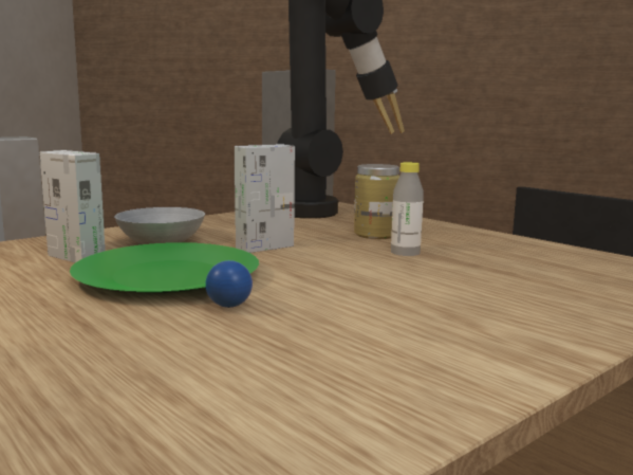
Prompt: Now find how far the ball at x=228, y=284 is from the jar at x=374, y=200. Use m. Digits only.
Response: 0.459

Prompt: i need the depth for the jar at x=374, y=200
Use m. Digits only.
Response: 1.105

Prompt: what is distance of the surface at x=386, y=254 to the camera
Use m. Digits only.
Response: 1.017

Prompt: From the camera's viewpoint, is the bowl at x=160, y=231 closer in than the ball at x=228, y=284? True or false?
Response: false

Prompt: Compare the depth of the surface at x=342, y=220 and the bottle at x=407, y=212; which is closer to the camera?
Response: bottle at x=407, y=212

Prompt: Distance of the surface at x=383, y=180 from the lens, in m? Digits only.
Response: 1.097

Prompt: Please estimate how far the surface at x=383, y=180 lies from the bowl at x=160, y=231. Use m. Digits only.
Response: 0.398

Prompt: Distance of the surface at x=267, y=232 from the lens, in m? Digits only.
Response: 1.024

